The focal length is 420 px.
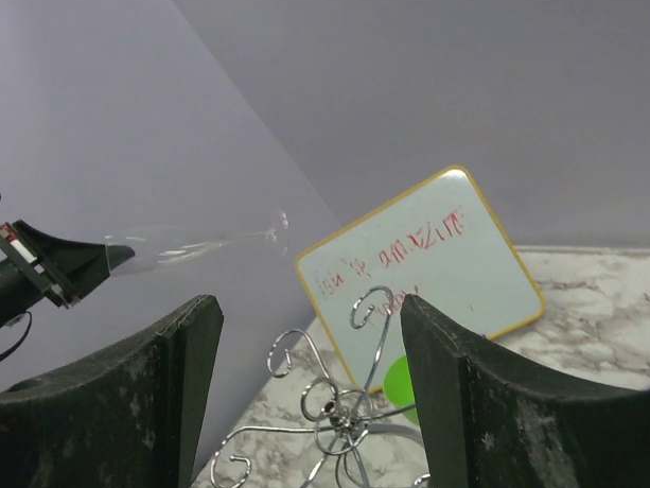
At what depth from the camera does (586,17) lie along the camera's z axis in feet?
1.62

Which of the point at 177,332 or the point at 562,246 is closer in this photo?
the point at 177,332

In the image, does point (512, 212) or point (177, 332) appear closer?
point (177, 332)

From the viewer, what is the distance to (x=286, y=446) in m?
0.77

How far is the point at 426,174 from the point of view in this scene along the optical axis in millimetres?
830

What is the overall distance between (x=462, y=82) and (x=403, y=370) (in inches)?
17.41

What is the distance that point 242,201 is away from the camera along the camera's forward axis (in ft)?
3.17

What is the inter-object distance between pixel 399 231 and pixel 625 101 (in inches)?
14.10

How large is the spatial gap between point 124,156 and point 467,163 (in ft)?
2.13

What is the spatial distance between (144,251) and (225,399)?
54.4 centimetres

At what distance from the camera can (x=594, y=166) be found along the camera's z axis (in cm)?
61.8

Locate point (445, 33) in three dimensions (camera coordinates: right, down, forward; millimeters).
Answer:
(175, -305, 602)

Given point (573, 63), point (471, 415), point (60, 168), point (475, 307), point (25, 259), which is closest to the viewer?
point (471, 415)

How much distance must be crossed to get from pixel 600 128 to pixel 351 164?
0.49 m

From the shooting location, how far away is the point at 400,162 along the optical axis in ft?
2.79

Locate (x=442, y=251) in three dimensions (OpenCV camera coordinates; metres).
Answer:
(0.196, 0.013, 0.694)

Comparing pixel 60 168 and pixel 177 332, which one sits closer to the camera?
pixel 177 332

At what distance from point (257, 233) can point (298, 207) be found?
139mm

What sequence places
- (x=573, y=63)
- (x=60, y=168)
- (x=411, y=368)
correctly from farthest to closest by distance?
1. (x=60, y=168)
2. (x=573, y=63)
3. (x=411, y=368)

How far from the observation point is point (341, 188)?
1.03 m

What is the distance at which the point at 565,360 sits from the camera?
595 mm

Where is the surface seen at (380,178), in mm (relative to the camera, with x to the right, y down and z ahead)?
(122, -144, 923)

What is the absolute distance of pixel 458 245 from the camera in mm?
685
